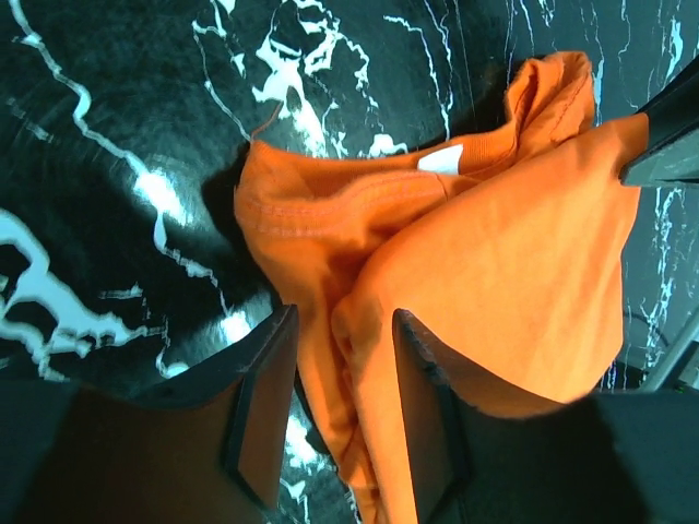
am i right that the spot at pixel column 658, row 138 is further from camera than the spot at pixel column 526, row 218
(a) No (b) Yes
b
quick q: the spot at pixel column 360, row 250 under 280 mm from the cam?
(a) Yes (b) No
a
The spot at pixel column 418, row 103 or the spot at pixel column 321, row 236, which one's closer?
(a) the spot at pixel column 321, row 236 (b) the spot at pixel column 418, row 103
a
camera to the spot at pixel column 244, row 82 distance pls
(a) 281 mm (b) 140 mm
b
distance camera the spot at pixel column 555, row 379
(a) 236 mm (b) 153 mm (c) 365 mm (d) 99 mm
a
